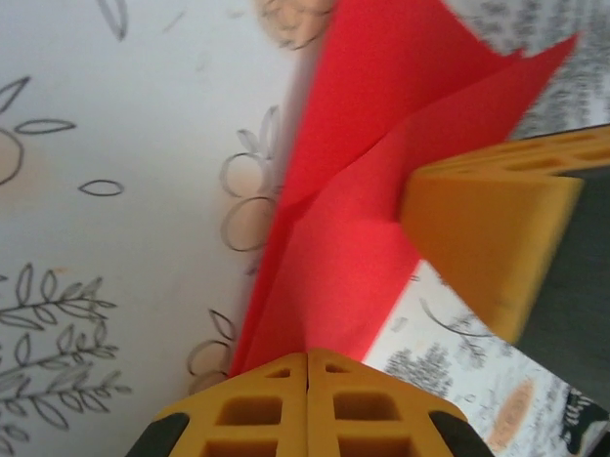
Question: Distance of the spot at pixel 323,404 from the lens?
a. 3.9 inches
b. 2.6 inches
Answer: b. 2.6 inches

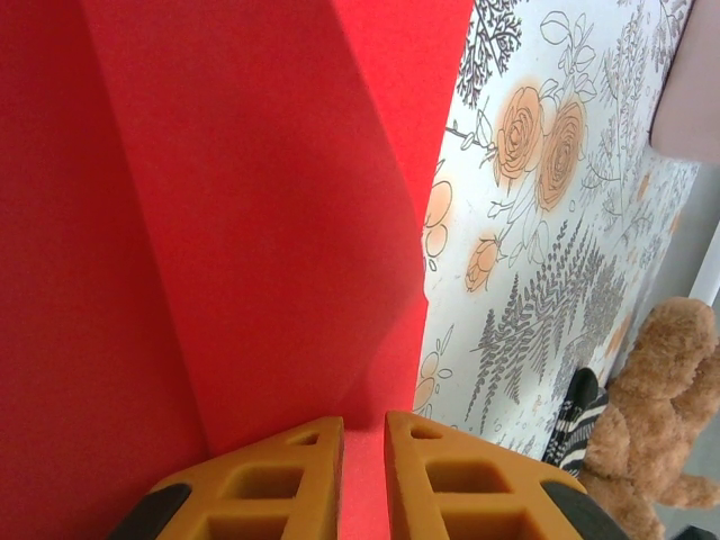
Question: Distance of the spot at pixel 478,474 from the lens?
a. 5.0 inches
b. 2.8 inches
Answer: b. 2.8 inches

